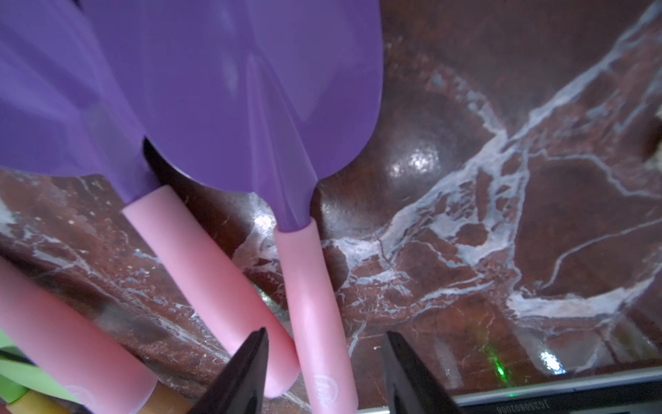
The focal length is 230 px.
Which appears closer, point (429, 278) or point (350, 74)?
point (350, 74)

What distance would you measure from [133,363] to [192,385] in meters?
0.076

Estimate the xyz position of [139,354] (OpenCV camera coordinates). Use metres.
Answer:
(-0.131, 0.097, 0.165)

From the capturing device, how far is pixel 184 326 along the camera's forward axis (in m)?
0.146

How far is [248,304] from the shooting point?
103 millimetres

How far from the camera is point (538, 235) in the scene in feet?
0.332

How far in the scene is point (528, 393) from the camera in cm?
17.3

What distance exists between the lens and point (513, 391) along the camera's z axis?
175mm

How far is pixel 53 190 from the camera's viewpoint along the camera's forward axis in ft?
0.320

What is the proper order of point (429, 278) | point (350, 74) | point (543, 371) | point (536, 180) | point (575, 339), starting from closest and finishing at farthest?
point (350, 74), point (536, 180), point (429, 278), point (575, 339), point (543, 371)

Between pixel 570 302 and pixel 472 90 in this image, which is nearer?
pixel 472 90

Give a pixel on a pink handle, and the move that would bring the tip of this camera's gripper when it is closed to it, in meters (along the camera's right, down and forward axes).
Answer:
[311,287], offset (-0.006, -0.021, -0.001)

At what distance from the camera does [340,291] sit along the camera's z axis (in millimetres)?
125

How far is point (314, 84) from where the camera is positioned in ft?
0.229

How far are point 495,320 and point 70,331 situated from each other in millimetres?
229

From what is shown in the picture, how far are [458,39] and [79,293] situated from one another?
210 millimetres

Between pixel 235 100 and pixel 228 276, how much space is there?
6.6cm

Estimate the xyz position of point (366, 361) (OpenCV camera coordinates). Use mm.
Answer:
(30, 98, 159)
